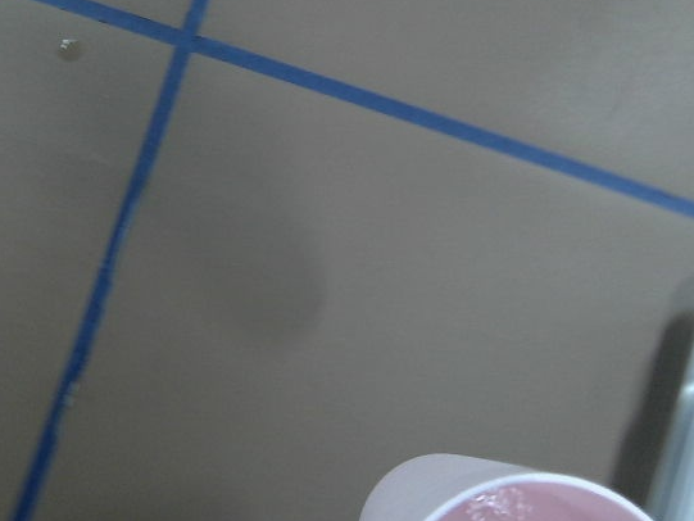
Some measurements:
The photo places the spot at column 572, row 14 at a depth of 36.7 centimeters.
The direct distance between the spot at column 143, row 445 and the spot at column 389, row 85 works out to 25.0 centimeters.
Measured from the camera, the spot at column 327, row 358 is 34.2 centimeters away.
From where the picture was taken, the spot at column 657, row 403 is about 36.2 centimeters away.
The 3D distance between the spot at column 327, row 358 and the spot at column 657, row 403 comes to 20.1 centimeters.
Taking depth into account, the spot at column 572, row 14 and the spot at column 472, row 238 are 14.7 centimeters apart.
